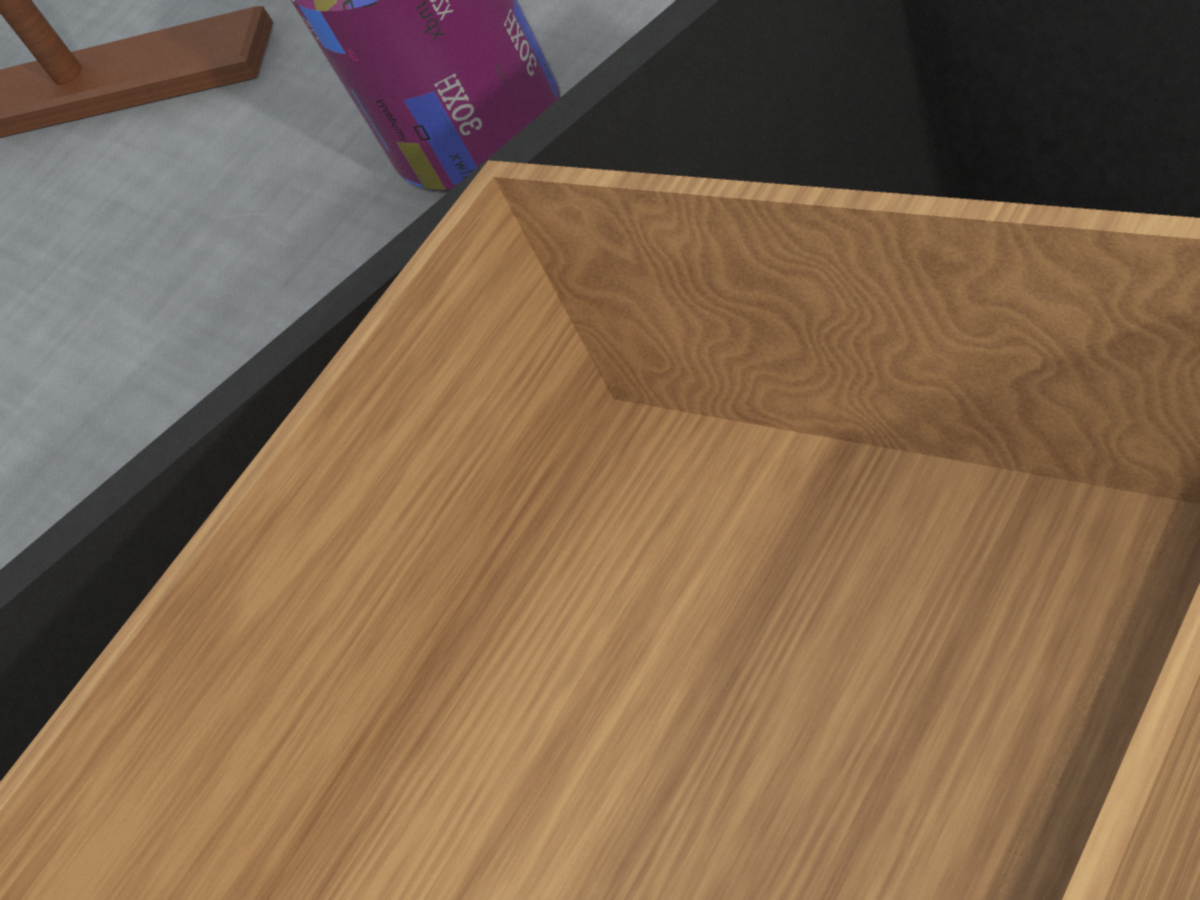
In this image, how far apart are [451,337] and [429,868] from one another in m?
0.10

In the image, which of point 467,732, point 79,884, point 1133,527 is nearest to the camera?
point 79,884

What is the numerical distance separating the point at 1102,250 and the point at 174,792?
6.98 inches

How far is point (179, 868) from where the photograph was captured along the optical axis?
0.30 m

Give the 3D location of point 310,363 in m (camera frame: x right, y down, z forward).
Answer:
(-0.060, -0.018, 0.361)

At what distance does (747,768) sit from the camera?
30.4 cm

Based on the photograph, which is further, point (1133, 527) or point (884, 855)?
point (1133, 527)

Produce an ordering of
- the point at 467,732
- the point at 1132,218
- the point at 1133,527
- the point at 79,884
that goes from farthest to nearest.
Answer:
1. the point at 467,732
2. the point at 1133,527
3. the point at 79,884
4. the point at 1132,218

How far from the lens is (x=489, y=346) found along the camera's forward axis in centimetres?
34.7

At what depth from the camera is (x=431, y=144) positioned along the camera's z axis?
0.54m

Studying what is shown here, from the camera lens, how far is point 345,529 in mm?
323

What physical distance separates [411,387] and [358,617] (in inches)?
1.75

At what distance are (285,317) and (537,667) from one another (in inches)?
9.75

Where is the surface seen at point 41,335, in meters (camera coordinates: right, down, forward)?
(-0.189, -0.039, 0.593)

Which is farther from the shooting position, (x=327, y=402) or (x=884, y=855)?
(x=327, y=402)

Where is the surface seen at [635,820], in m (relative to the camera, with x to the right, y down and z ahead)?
(0.006, 0.065, 0.306)

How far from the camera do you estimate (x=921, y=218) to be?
0.936 ft

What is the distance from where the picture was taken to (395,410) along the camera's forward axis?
1.077 feet

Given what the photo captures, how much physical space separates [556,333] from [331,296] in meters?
0.05

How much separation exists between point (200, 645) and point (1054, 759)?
14.4 cm

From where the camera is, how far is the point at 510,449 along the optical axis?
0.36 m

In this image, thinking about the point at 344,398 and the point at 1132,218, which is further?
the point at 344,398

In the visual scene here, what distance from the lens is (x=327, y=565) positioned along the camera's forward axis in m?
0.32
